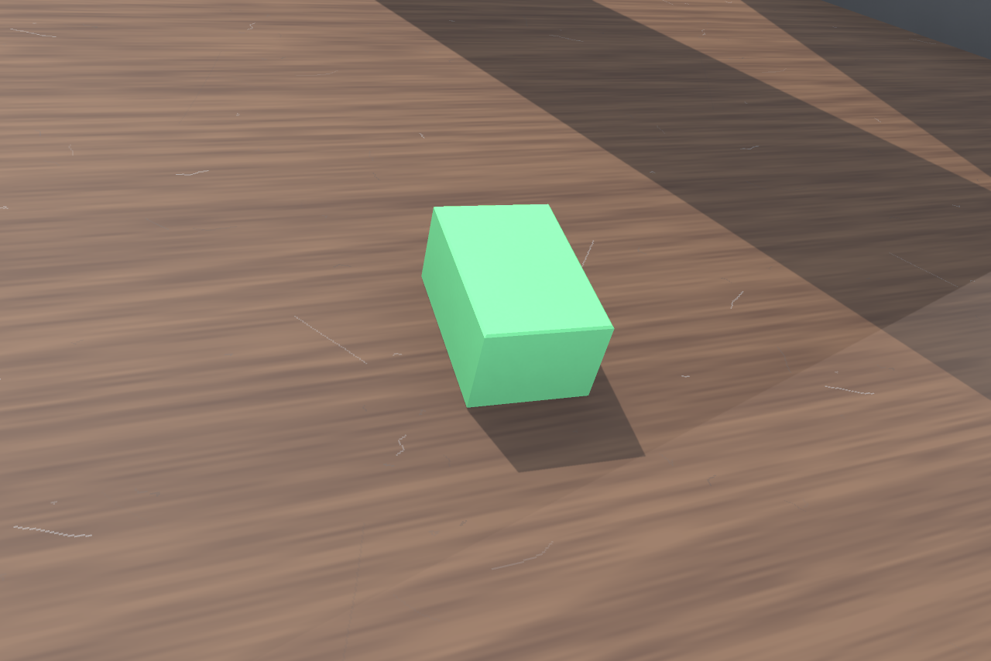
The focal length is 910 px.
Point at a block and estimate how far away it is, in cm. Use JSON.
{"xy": [512, 304], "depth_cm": 19.8}
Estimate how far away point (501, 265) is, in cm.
20.7
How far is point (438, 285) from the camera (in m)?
0.219
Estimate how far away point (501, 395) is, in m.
0.205
